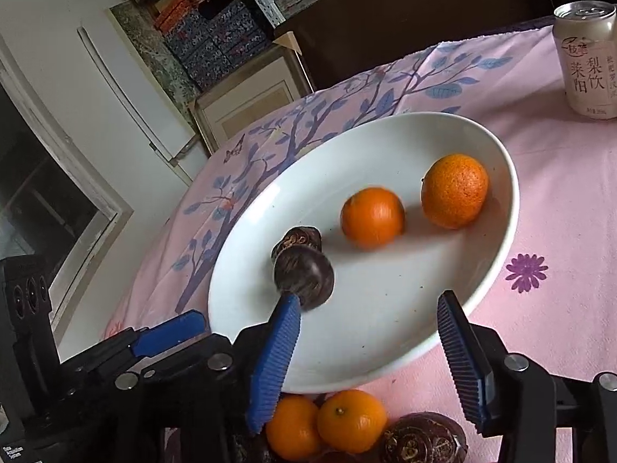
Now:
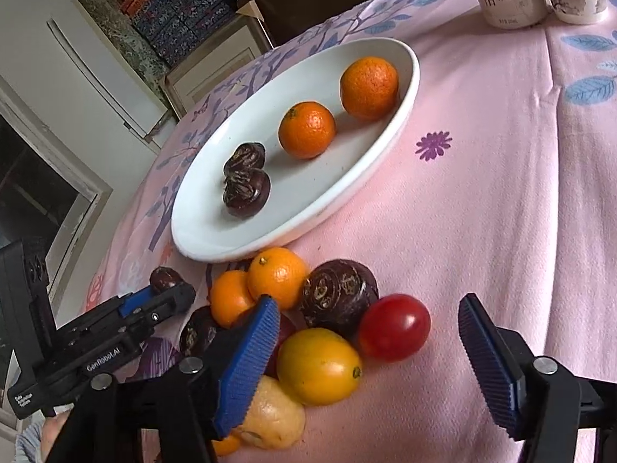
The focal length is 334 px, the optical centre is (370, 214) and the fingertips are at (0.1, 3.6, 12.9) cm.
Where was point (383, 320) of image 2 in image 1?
out of view
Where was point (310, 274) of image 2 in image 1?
[394, 427]
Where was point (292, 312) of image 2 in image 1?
[368, 457]
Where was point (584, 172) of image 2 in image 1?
out of view
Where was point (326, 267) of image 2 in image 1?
[415, 424]
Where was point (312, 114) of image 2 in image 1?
[381, 205]
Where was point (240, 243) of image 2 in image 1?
[300, 355]
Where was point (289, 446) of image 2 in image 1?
out of view
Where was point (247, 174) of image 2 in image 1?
[304, 268]
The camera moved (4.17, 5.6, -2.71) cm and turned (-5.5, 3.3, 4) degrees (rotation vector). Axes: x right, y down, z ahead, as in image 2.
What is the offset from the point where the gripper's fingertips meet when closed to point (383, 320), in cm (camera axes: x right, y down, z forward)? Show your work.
Same point in image 1: out of view, so can't triangulate
Estimated depth: about 13.1 cm
Right of the camera = (x - centre x) * depth / focal length = (383 - 370) * 13.1 / 334 = 0.5 cm
Down from the camera = (y - centre y) * depth / focal length = (320 - 214) * 13.1 / 334 = 4.2 cm
From the fingertips = (right, down, depth) - fingertips = (0.5, 4.2, 13.1) - (0.1, 3.6, 12.9) = (0.4, 0.6, 0.2) cm
Between the fingers? yes
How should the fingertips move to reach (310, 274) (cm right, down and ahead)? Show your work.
Same point in image 1: (394, 427)
Lens distortion: too large to triangulate
Estimated depth: about 16.9 cm
Right of the camera = (x - centre x) * depth / focal length = (310 - 370) * 16.9 / 334 = -3.0 cm
Down from the camera = (y - centre y) * depth / focal length = (274 - 214) * 16.9 / 334 = 3.0 cm
From the fingertips = (right, down, depth) - fingertips = (-3.0, 3.0, 16.9) - (0.1, 3.6, 12.9) = (-3.1, -0.6, 4.0) cm
Between the fingers? no
